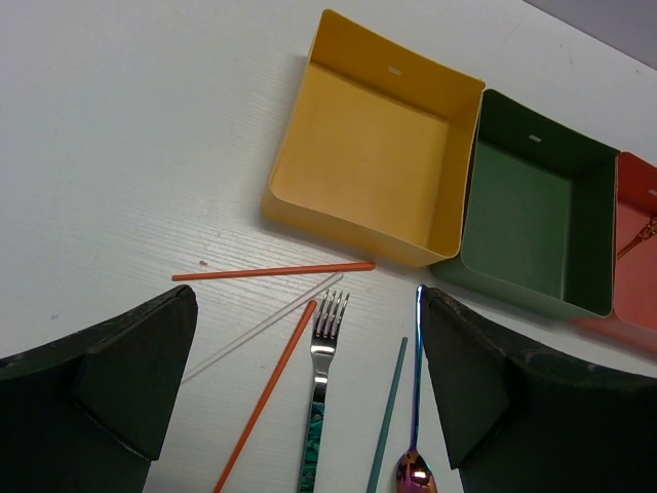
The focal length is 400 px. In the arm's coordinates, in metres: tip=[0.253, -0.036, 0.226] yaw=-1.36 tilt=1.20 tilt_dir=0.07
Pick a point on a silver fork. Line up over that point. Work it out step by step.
Silver fork: pixel (330, 317)
Going straight down, the gripper lands at: (234, 337)
Error right in the picture ≈ 0.086 m
Error up in the picture ≈ 0.020 m
Picture right, in the arm's axes = (cos(yaw), sin(yaw)) = (cos(-1.36), sin(-1.36)) = (0.209, -0.978)
Picture up, in the arm's axes = (-sin(yaw), cos(yaw)) = (0.978, 0.209)
Move = error right × picture right + error up × picture up = 0.086 × (0.209, -0.978) + 0.020 × (0.978, 0.209) = (0.038, -0.080) m
New position = tip + move = (0.253, -0.036) + (0.038, -0.080) = (0.291, -0.116) m
Distance to move = √(0.038² + (-0.080)²) = 0.089 m
Lined up to begin with (within 0.02 m)? 0.089 ≥ 0.02, so no
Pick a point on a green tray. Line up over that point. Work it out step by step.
Green tray: pixel (537, 251)
Going straight down, the gripper lands at: (234, 337)
Error right in the picture ≈ 0.340 m
Error up in the picture ≈ 0.106 m
Picture right, in the arm's axes = (cos(yaw), sin(yaw)) = (cos(-1.36), sin(-1.36)) = (0.209, -0.978)
Picture up, in the arm's axes = (-sin(yaw), cos(yaw)) = (0.978, 0.209)
Move = error right × picture right + error up × picture up = 0.340 × (0.209, -0.978) + 0.106 × (0.978, 0.209) = (0.175, -0.310) m
New position = tip + move = (0.253, -0.036) + (0.175, -0.310) = (0.428, -0.346) m
Distance to move = √(0.175² + (-0.310)²) = 0.356 m
Lined up to begin with (within 0.02 m)? 0.356 ≥ 0.02, so no
